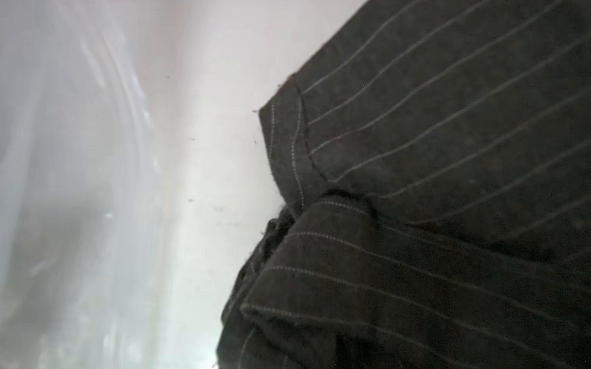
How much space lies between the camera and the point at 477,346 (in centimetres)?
7.0

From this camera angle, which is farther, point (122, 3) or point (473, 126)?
point (122, 3)

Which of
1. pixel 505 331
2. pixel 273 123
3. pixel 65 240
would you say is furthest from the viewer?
pixel 65 240

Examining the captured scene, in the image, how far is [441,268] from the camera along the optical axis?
0.261 ft

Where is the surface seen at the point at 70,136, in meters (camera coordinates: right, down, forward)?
(-0.115, -0.022, 0.147)

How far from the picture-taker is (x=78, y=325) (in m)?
0.137

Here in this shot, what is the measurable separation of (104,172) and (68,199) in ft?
0.078

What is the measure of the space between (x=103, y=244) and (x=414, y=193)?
0.479ft

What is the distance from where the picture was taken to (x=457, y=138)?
0.083 metres

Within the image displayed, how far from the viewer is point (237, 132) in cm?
12.8

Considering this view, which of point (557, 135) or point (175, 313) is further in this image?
point (175, 313)

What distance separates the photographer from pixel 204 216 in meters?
0.127

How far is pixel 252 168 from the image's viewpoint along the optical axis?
124 mm

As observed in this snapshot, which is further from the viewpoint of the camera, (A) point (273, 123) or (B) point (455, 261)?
(A) point (273, 123)

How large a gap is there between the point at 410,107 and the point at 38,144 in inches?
7.24

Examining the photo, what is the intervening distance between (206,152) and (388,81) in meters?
0.085

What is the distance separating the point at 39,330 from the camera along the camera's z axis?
142mm

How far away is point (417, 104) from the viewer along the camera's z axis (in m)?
0.089

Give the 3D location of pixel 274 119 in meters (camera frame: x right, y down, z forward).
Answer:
(-0.009, -0.027, 0.122)

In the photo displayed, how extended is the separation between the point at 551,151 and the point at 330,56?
0.081 meters

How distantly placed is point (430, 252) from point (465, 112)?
43mm

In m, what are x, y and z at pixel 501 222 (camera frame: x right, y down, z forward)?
(0.064, 0.011, 0.078)

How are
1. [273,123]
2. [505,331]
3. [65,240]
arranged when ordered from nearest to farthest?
[505,331] → [273,123] → [65,240]
